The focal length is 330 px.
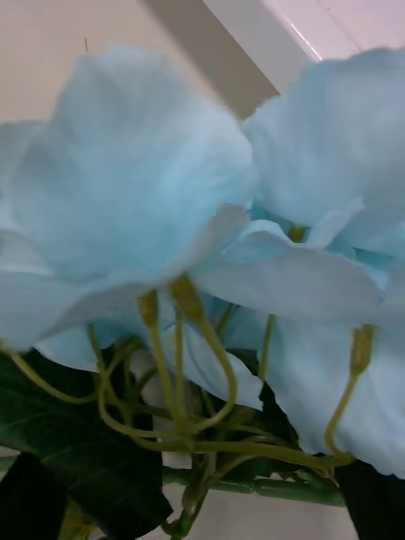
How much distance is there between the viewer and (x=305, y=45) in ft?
0.302

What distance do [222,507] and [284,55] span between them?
159mm

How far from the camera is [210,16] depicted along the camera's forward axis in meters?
0.136

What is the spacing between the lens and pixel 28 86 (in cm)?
14.2

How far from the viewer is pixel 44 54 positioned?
0.142 metres

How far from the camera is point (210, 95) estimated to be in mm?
134

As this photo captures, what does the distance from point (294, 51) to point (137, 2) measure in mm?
86

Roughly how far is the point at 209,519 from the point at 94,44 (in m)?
0.199

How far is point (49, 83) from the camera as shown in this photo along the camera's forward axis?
0.462 feet

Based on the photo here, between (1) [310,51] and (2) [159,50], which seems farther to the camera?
(2) [159,50]

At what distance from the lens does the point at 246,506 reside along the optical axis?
12.6cm

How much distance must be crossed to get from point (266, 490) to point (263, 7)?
0.533 ft

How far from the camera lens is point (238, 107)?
13.3 centimetres

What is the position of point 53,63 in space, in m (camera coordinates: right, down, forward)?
(-0.062, -0.089, 0.141)

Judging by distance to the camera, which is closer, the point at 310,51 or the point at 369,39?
the point at 310,51

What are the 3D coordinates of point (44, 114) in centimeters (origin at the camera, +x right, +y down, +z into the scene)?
(-6.6, -6.7, 14.0)

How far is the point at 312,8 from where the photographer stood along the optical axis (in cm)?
12.3

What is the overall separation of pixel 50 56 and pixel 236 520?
205 millimetres

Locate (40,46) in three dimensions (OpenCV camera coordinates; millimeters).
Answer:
(-69, -97, 142)

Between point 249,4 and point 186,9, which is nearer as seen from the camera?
point 249,4

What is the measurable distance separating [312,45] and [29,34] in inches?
4.86
